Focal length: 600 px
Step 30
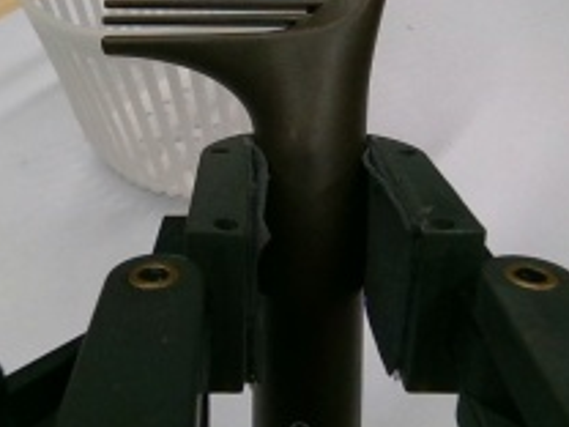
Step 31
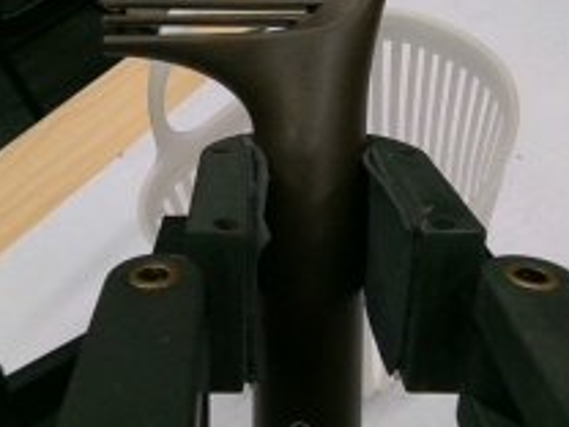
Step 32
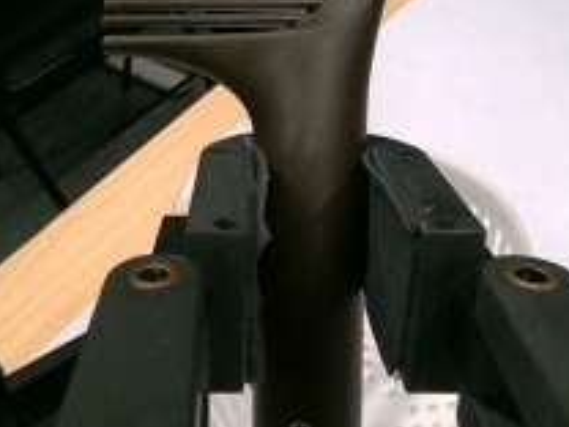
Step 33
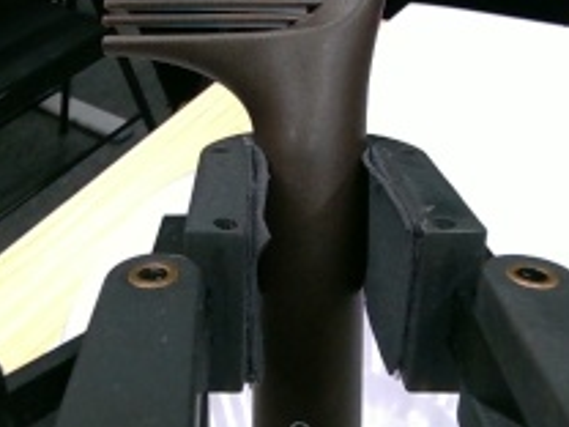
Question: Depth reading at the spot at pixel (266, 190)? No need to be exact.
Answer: about 10 centimetres

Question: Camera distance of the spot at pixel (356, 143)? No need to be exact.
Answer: about 10 centimetres

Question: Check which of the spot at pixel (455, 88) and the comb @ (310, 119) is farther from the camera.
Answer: the spot at pixel (455, 88)

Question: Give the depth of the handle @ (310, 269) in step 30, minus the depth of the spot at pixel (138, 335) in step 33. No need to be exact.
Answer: 3 centimetres

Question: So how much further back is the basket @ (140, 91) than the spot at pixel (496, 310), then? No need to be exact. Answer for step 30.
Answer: about 13 centimetres

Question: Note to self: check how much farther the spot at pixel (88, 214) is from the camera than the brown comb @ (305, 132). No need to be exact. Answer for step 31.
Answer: about 22 centimetres

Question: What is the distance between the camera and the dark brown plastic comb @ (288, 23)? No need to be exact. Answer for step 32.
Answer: about 10 centimetres

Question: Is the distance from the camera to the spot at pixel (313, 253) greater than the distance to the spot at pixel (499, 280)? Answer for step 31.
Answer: yes

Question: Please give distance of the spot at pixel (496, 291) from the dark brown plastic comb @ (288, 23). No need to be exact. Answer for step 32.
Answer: about 5 centimetres

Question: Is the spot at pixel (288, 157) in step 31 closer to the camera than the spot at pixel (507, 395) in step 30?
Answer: no

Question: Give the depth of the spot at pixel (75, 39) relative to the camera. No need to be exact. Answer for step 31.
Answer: about 157 centimetres

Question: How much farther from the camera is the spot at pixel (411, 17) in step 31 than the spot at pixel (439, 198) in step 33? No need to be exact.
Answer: 15 centimetres

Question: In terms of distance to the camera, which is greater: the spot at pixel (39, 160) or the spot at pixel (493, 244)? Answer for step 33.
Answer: the spot at pixel (39, 160)

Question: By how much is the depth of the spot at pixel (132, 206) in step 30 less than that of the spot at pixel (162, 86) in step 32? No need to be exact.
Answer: 134 centimetres

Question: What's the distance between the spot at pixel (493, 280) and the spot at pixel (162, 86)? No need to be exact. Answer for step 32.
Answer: about 160 centimetres

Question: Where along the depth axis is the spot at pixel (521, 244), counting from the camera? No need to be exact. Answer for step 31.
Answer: about 27 centimetres

